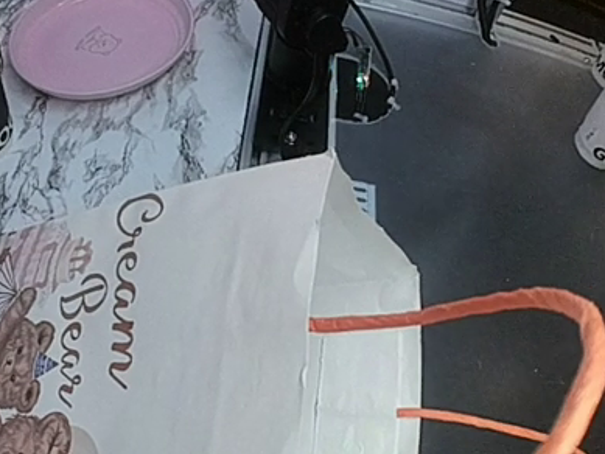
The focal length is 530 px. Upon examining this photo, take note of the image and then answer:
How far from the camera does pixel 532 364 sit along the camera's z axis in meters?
0.428

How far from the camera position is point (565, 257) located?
49.1 centimetres

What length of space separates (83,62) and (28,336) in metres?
0.376

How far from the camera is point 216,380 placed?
14.7cm

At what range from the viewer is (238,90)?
0.513 meters

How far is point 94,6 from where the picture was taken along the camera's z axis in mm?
534

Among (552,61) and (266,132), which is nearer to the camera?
(266,132)

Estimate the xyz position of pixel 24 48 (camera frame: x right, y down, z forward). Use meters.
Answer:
(-0.295, -0.194, 0.487)

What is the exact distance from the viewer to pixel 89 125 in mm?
465

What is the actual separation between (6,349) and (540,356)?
0.421 meters

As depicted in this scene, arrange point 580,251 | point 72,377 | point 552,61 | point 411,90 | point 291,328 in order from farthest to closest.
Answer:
point 552,61 → point 411,90 → point 580,251 → point 72,377 → point 291,328

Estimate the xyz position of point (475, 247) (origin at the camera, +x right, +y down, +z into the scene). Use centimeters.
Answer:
(16.2, 1.9, 47.5)

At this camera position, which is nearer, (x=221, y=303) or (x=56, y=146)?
(x=221, y=303)

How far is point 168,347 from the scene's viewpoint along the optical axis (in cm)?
16.4

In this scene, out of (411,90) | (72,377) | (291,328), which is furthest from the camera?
(411,90)

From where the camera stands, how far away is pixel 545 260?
0.484 meters

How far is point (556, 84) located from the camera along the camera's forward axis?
0.624 meters

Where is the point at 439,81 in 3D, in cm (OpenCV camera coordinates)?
(15.8, -16.7, 57.7)

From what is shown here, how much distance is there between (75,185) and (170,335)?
0.316m

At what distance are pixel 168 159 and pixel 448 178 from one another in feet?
0.887

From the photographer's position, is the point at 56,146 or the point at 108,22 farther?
the point at 108,22

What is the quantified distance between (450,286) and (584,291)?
15.6cm
